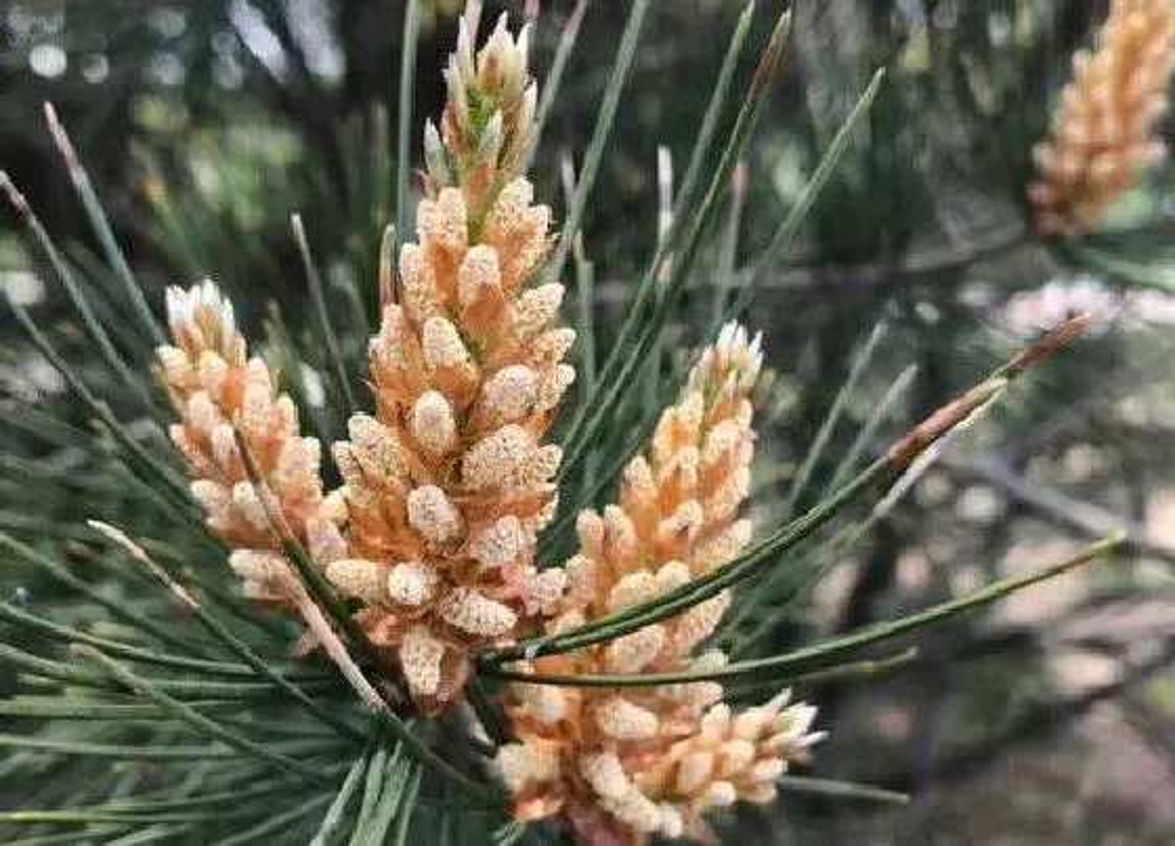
**Please tell me the depth of the cone cluster at x=460, y=397 as seen from the camera.**
11.0 inches.

**distance camera the pine pollen cone at x=632, y=565**
12.0 inches.

**Let me know the depth of the surface at x=481, y=622.**
11.5 inches.

**distance camera the surface at x=385, y=565**
11.6 inches.

**What's the distance from my viewpoint to the surface at x=319, y=523?**
11.8 inches.

**How far from the camera would you say the surface at x=483, y=353 is?**
11.0 inches.

**Estimate, in the real 3D scene, the distance from the pine pollen cone at x=632, y=565 to the cone cluster at x=460, y=397.**
1.5 inches.

